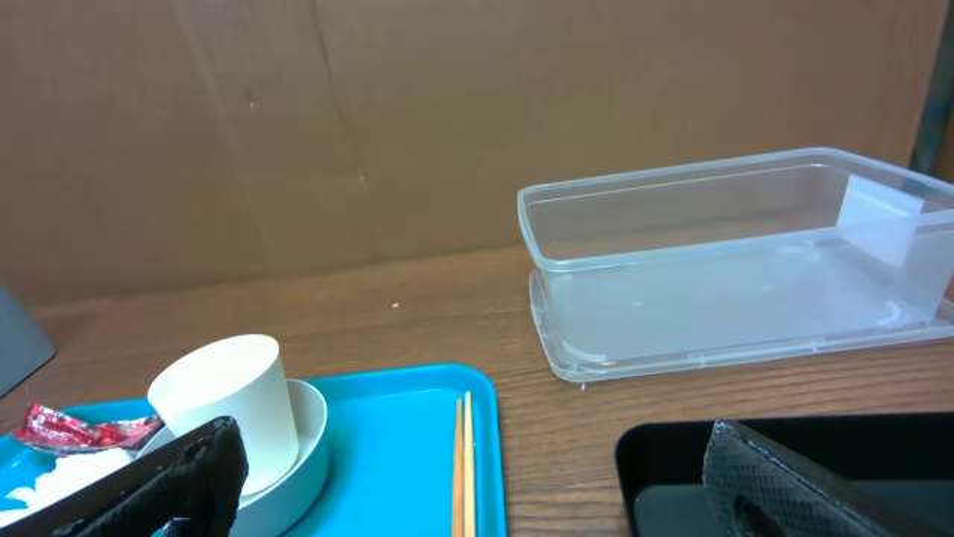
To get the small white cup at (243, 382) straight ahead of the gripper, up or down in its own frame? down
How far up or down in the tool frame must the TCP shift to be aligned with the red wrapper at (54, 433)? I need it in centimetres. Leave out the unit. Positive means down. 19.8
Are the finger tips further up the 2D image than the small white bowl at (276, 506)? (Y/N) Y
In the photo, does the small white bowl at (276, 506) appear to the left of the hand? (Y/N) Y
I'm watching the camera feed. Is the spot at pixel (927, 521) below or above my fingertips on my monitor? below
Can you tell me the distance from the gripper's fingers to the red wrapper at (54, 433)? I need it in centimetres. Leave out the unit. 43.1
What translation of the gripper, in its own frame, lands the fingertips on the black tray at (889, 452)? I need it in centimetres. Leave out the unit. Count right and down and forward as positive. (22.1, 12.5, 12.1)
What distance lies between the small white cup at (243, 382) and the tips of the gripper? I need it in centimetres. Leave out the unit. 22.9
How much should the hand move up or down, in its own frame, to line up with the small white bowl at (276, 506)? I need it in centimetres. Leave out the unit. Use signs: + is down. 16.4
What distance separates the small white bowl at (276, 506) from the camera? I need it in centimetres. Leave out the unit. 27.0
